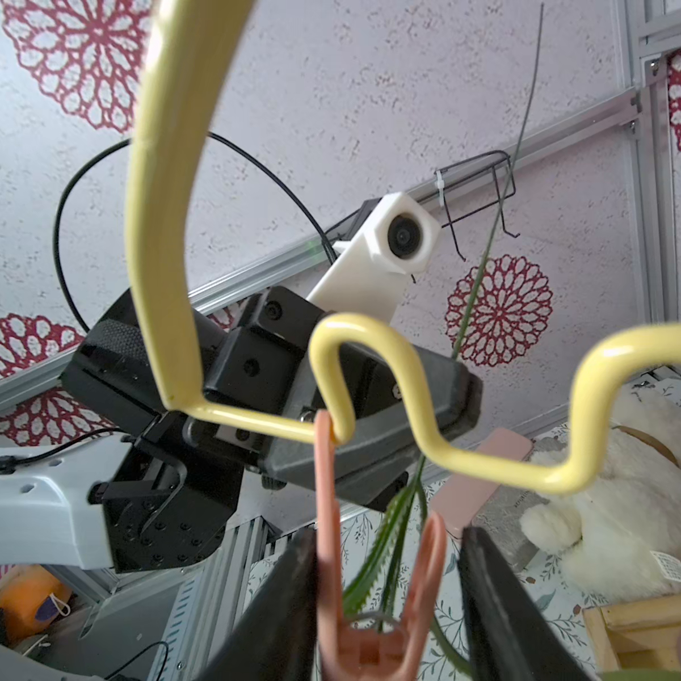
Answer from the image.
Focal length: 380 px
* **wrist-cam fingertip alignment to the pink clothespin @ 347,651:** left: 0.4 inches, down: 0.3 inches
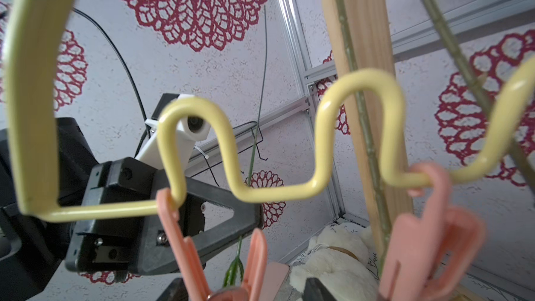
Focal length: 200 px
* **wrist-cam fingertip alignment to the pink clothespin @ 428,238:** right: 2.4 inches, up: 1.6 inches
